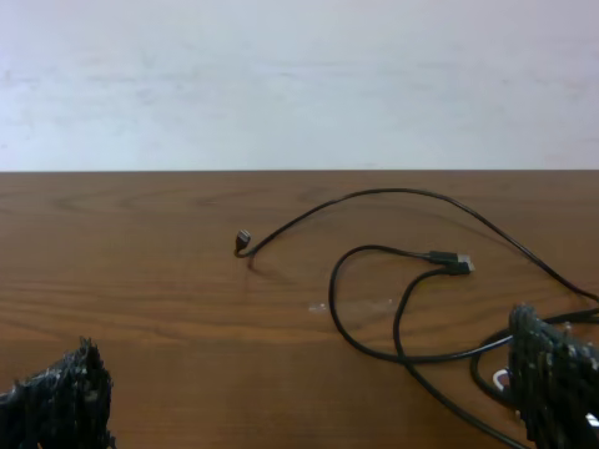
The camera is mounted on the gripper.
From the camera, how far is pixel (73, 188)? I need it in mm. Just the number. 573
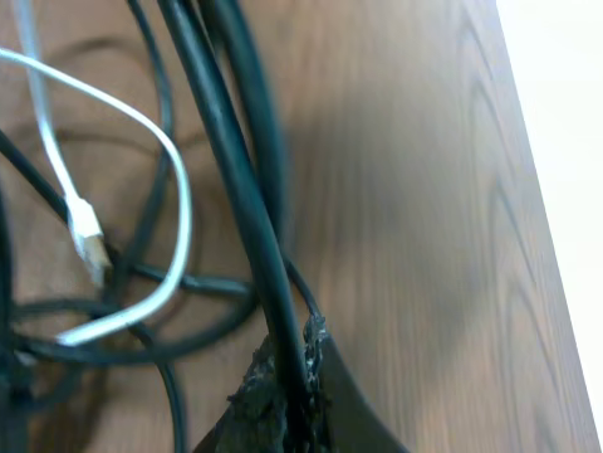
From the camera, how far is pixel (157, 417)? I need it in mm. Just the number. 146
